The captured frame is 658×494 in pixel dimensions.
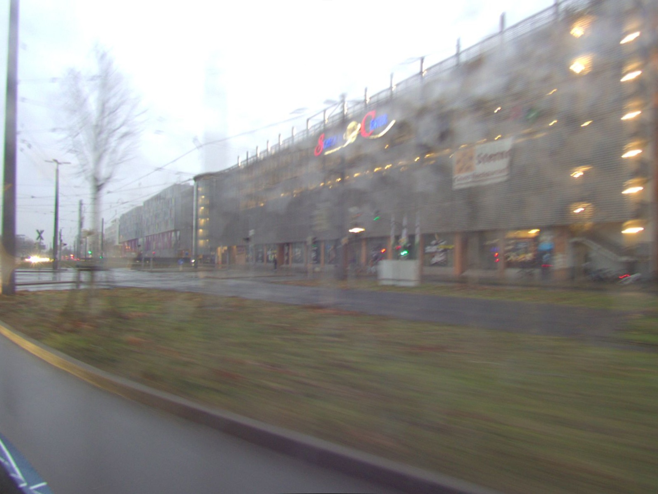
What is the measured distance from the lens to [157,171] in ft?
63.9

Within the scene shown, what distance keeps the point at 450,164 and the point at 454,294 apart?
2936cm

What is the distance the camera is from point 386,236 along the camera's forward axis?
174ft

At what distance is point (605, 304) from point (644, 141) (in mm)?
25338

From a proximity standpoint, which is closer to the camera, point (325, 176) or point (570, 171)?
point (570, 171)

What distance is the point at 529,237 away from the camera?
123 ft

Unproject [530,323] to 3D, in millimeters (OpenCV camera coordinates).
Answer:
(5061, 1860, 10260)

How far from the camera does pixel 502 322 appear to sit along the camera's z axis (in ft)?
34.0

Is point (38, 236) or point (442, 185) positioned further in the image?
point (38, 236)

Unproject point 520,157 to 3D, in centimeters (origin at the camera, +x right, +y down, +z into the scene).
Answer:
(1779, -807, 3806)

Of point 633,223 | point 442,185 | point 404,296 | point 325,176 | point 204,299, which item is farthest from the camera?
point 325,176

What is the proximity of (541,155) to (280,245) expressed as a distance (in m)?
51.0

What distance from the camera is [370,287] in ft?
79.8

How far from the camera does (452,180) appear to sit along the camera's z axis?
4419cm

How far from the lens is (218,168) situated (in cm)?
468

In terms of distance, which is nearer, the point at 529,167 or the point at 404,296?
the point at 404,296

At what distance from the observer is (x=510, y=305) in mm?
14454

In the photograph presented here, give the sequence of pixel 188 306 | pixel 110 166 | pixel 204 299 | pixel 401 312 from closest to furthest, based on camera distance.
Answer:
pixel 110 166 → pixel 401 312 → pixel 188 306 → pixel 204 299

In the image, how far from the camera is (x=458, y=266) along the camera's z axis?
145 ft

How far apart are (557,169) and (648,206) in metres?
7.14

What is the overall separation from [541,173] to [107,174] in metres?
37.1

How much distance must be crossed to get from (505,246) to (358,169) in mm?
29711

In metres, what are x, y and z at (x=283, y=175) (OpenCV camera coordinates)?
(-8.57, -13.08, 77.06)
